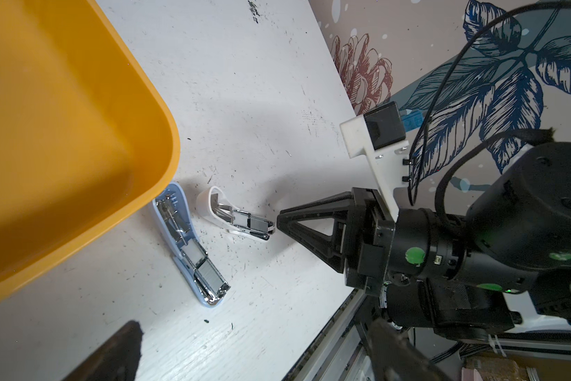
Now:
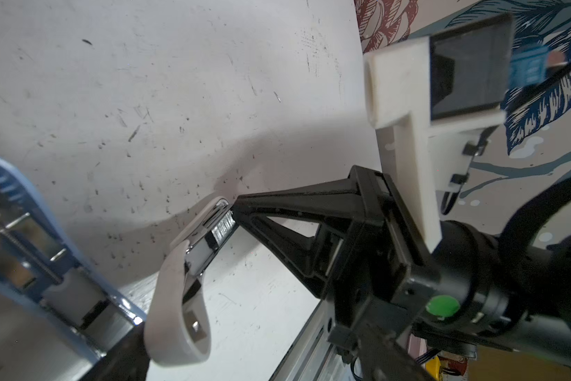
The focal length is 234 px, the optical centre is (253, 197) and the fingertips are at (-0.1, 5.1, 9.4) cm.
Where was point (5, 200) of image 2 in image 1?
[171, 203]
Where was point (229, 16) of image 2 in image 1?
[253, 112]
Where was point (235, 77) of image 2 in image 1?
[260, 145]
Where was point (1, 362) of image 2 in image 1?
[162, 284]
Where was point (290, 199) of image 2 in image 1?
[312, 208]
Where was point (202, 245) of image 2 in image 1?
[248, 236]
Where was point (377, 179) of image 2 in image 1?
[367, 192]
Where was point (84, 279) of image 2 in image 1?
[196, 244]
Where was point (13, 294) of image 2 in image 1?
[175, 246]
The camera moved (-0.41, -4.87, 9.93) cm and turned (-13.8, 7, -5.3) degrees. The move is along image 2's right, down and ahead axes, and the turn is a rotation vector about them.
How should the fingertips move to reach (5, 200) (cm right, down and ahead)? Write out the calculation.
Match in image 1: (171, 203)
Lens distortion: small
Without the rotation = (171, 203) rotated by (13.8, -7, 5.3) degrees = (137, 135)
Disparity in x = 137 − 5 = 132 px
Pixels from centre = 137 − 253 = -116 px
Depth = (focal length × move right − pixels from centre × move ahead) ÷ disparity = (234 × (-0.41) − (-116) × 9.93) ÷ 132 = (-95.94 − (-1151.88)) ÷ 132 = 1055.94 ÷ 132 = 8.0 cm
Right of the camera = (x − centre x) × depth ÷ focal length = (5 − 253) × 8.0 ÷ 234 = -8.5 cm
Down from the camera = (y − centre y) × depth ÷ focal length = (200 − 197) × 8.0 ÷ 234 = 0.1 cm
Offset = (right, down, depth) − fingertips = (-8.5, 0.1, 8.0) − (-0.1, 5.1, 9.4) = (-8.4, -5.0, -1.4) cm
Would the fingertips close on that exact spot? no
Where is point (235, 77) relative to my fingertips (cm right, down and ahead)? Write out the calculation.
Match in image 1: (260, 145)
Lens distortion: small
Without the rotation = (260, 145) rotated by (13.8, -7, 5.3) degrees = (239, 81)
Disparity in x = 239 − 235 = 4 px, too small to triangulate
Depth by eye ≈ 19.9 cm
Right of the camera ≈ -1.6 cm
Down from the camera ≈ -9.5 cm
Offset = (right, down, depth) − fingertips = (-1.6, -9.5, 19.9) − (-0.1, 5.1, 9.4) = (-1.5, -14.6, 10.5) cm
Would the fingertips close on that exact spot? no
